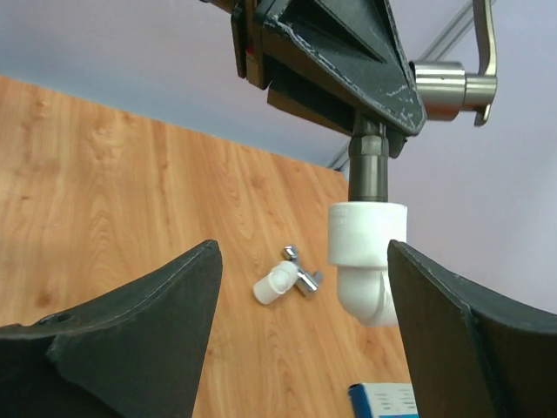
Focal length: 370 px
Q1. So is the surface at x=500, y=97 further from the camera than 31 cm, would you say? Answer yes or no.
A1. Yes

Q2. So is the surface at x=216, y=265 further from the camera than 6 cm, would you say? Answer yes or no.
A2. Yes

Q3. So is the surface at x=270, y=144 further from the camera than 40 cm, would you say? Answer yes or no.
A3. Yes

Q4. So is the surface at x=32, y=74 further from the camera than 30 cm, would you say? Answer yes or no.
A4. Yes

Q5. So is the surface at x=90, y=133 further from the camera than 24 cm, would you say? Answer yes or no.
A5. Yes

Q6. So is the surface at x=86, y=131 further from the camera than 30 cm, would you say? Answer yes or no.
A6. Yes

